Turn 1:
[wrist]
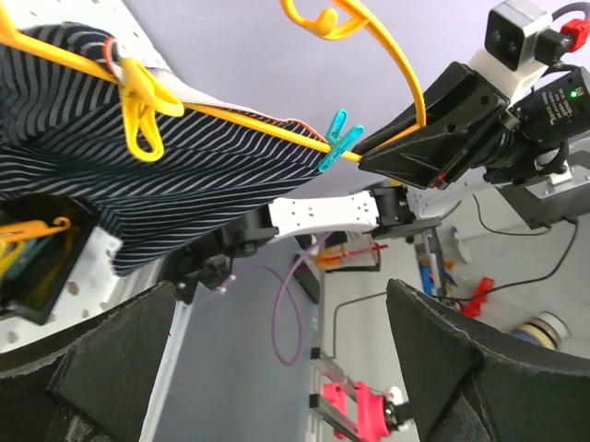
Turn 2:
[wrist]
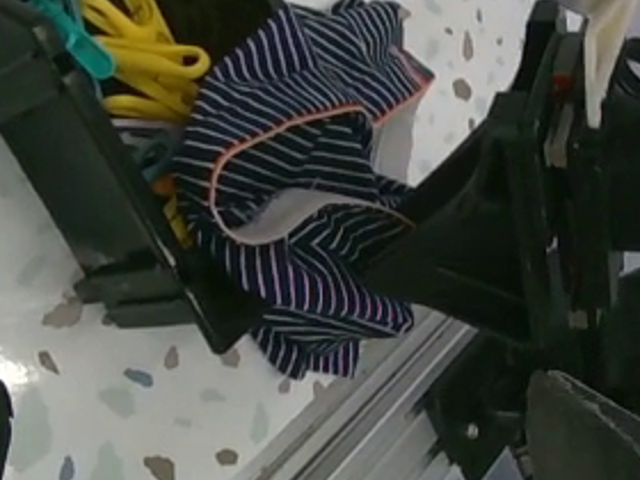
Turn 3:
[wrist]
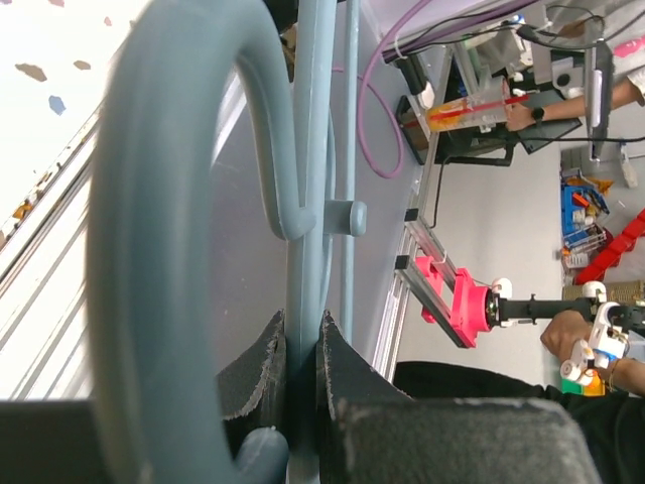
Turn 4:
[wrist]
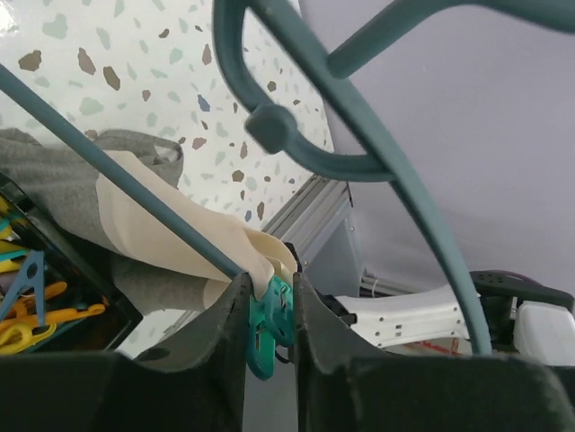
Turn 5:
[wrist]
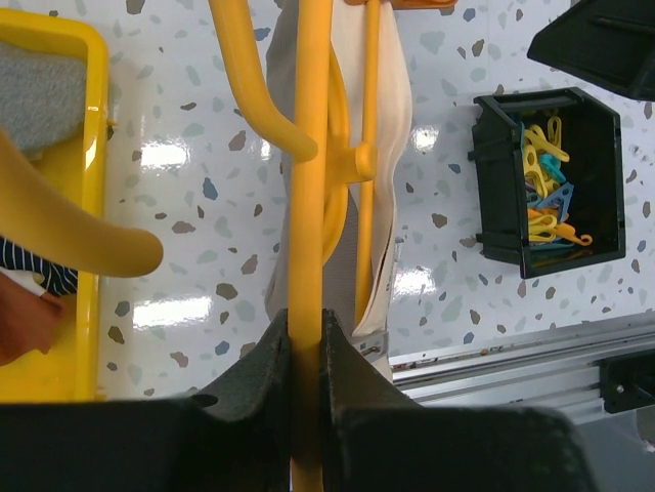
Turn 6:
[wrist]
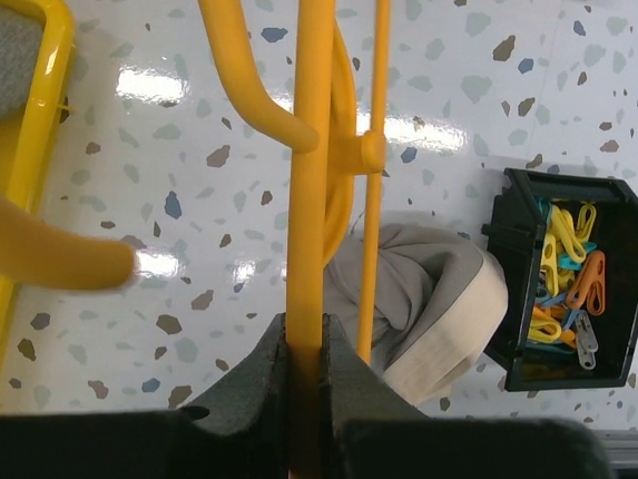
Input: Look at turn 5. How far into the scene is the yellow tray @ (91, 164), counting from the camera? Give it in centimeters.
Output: Roughly 29.9 cm from the viewpoint.
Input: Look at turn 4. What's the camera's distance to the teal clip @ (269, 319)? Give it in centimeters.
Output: 14.0 cm, roughly.
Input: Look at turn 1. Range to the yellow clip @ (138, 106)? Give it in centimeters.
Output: Its depth is about 18.0 cm.
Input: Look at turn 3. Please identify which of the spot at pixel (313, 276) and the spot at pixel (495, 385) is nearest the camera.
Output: It looks like the spot at pixel (313, 276) is nearer.
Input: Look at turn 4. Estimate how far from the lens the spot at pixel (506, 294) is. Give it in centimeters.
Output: I'd estimate 45.5 cm.
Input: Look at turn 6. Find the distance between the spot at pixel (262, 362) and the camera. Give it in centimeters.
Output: Depth: 10.0 cm.
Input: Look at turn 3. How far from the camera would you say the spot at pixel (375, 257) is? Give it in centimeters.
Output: About 69.7 cm from the camera.
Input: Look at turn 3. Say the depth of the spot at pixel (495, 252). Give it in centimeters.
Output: The spot at pixel (495, 252) sits about 246.6 cm away.
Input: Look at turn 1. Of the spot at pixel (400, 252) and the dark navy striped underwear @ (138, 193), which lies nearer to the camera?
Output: The closer one is the dark navy striped underwear @ (138, 193).
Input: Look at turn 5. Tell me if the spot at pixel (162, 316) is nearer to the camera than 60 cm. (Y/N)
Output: Y
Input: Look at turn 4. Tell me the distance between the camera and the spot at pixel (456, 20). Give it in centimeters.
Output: It's 42.2 cm away.
